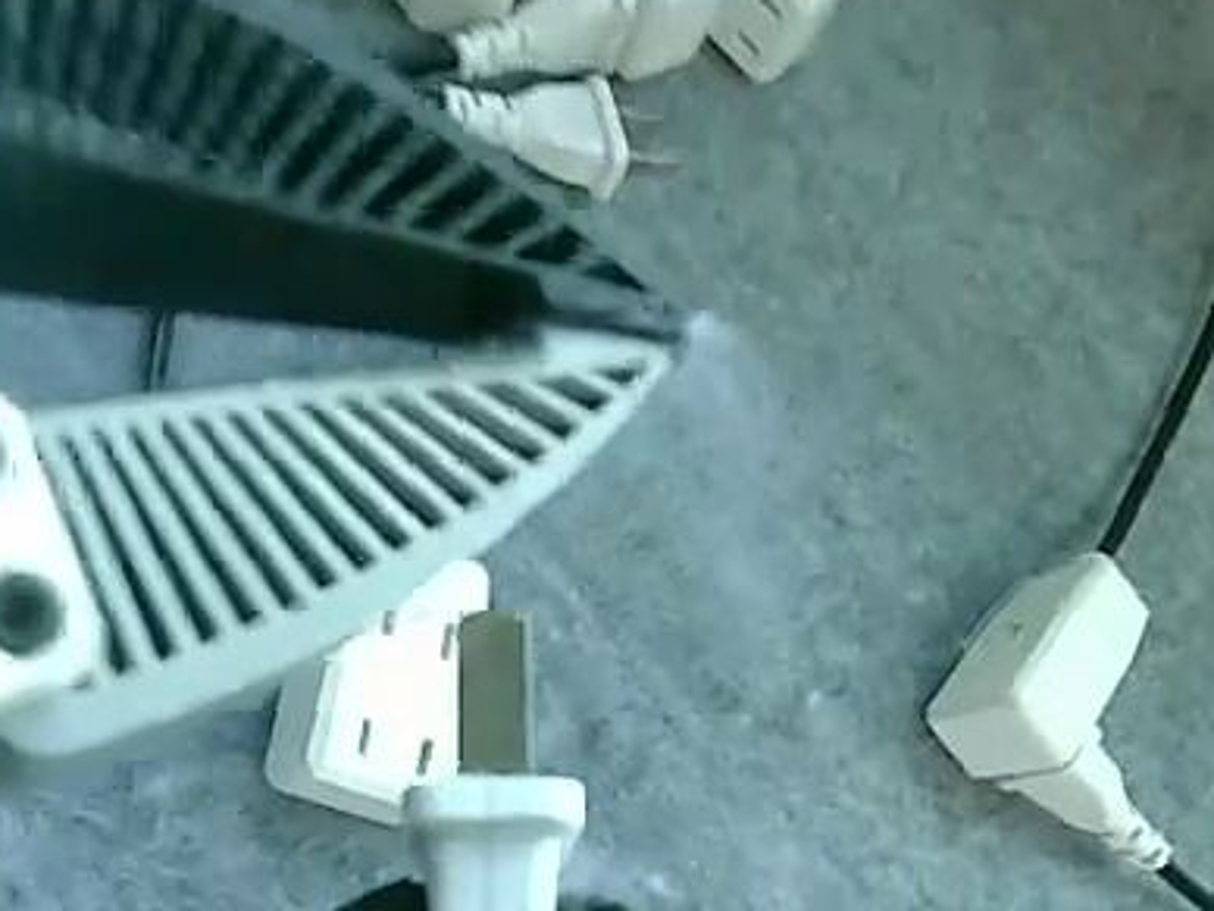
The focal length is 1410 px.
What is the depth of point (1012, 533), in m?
0.32
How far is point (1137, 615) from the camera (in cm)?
29.8
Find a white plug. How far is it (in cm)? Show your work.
Location: (574, 32)
Opposite edges: (528, 1), (570, 74)
Span in the image = √((570 - 528)² + (74 - 1)²) = 84 px
Actual span ≈ 1.7 cm
Depth = focal length · actual span / span in the image = 1410 · 1.7 / 84 = 28.5 cm
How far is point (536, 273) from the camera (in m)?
0.12
